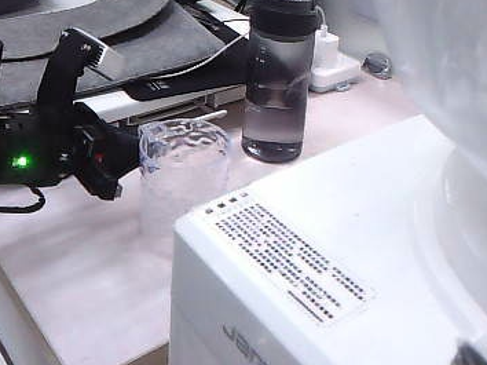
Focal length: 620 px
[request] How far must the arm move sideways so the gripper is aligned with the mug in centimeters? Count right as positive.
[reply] -6.9
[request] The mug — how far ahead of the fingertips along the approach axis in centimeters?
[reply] 33.8
